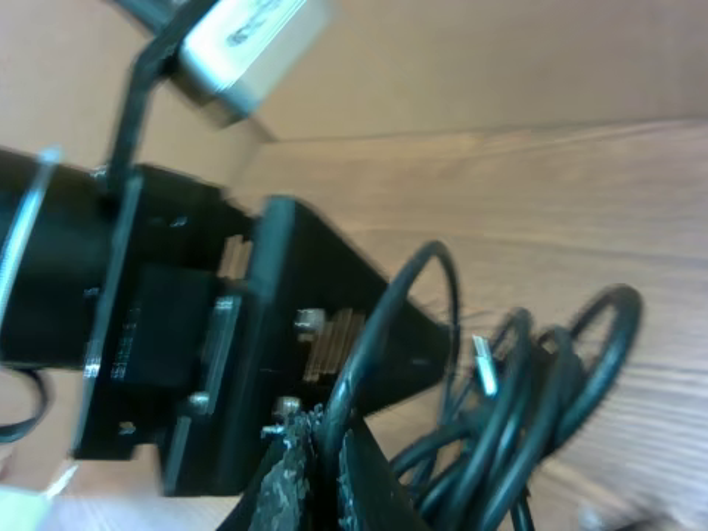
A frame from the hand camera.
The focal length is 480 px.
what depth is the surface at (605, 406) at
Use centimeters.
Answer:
About 41.3 cm.
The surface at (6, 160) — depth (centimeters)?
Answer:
About 11.9 cm.
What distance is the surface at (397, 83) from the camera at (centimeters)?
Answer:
About 65.1 cm.
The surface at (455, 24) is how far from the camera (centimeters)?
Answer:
About 52.7 cm.
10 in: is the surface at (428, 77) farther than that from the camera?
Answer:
Yes.
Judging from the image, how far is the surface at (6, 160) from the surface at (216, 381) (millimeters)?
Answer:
About 79 mm.
